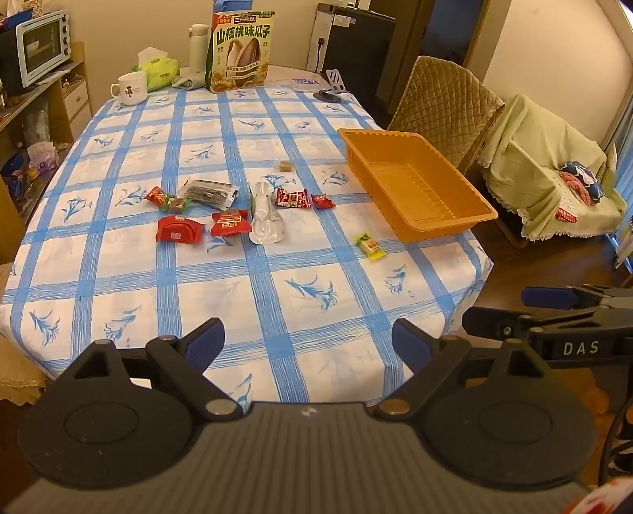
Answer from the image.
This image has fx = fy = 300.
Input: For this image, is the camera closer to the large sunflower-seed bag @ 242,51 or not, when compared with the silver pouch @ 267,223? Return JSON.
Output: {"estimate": false}
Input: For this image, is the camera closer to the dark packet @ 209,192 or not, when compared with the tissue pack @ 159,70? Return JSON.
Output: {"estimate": true}
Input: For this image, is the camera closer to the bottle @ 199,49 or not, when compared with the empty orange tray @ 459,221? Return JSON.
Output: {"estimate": false}
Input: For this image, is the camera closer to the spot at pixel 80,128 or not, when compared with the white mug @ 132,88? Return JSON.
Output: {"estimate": false}
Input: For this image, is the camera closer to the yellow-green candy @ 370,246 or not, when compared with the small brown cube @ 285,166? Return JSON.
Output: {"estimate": true}
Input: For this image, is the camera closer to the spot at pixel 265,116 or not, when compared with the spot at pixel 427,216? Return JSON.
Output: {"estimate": false}
